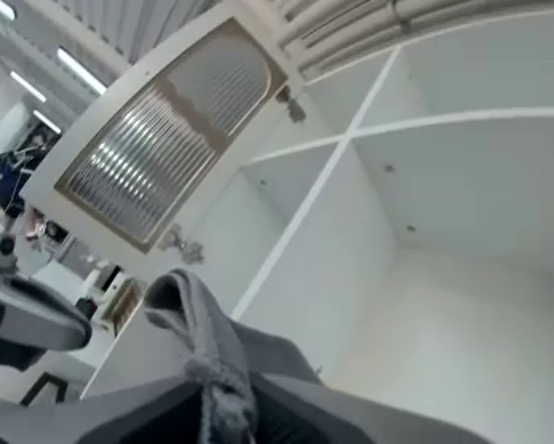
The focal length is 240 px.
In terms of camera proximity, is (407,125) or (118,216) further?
(118,216)

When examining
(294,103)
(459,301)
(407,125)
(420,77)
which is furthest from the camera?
(294,103)

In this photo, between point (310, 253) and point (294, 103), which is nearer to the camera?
point (310, 253)

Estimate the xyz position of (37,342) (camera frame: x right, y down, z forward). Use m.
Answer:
(-0.172, 0.084, 0.108)

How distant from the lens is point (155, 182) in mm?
428

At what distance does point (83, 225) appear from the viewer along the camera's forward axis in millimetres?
345

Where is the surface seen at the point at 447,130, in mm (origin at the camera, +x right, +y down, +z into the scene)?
(176, -97, 225)

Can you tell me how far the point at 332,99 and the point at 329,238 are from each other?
19.25 inches

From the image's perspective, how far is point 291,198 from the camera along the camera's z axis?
533 mm

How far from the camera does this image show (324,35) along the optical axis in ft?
3.772

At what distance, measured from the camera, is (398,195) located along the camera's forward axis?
1.140ft

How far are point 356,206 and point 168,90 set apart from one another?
423 millimetres

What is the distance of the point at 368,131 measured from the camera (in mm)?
294

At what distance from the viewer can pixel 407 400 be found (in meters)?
0.270

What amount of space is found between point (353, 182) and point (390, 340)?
0.250 meters

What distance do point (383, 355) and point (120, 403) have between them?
38.5 cm

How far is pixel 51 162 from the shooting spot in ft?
1.009

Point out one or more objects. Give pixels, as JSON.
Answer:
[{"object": "cloth", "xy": [206, 353]}]
